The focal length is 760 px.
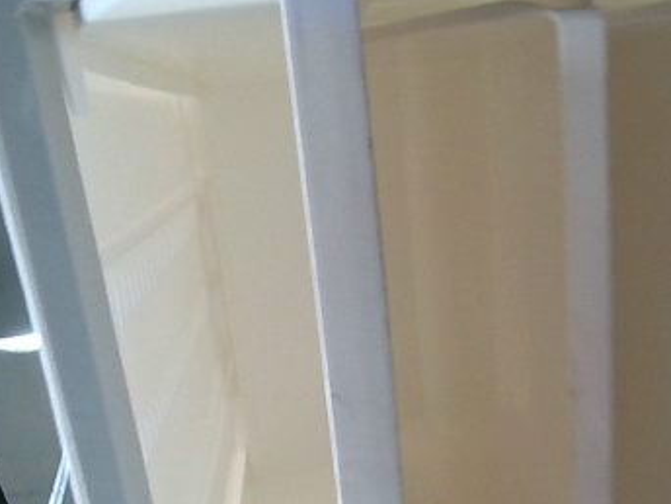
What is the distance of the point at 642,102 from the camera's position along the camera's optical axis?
230 mm

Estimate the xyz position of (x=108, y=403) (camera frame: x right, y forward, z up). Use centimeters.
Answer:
(-5.3, 18.2, -3.6)

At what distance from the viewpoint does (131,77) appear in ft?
0.90

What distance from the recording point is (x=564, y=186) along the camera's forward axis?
19.4 centimetres

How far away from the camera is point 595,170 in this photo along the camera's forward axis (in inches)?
7.49

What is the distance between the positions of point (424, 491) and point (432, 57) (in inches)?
8.93

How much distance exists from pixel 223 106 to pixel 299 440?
213mm

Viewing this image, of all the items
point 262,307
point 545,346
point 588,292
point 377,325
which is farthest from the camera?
point 262,307

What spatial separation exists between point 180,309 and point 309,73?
0.710 feet

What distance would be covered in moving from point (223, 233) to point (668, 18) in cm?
31.1

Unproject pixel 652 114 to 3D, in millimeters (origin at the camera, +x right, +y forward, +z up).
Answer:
(99, 231, 43)

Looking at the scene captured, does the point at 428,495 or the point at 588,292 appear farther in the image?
the point at 428,495

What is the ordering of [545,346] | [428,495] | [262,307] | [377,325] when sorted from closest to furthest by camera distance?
[377,325] → [545,346] → [428,495] → [262,307]

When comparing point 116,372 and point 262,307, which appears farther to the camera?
point 262,307

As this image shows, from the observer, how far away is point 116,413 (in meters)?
0.18

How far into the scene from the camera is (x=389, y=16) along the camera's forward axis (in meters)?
0.21

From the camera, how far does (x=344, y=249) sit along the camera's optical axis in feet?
0.43

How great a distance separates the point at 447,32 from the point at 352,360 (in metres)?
0.13

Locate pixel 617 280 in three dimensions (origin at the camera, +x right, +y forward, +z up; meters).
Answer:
(0.099, 0.256, -0.010)

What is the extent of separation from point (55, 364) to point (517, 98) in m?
0.14

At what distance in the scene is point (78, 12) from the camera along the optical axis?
17.4 cm

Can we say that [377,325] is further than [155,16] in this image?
No

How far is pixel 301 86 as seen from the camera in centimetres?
12.6
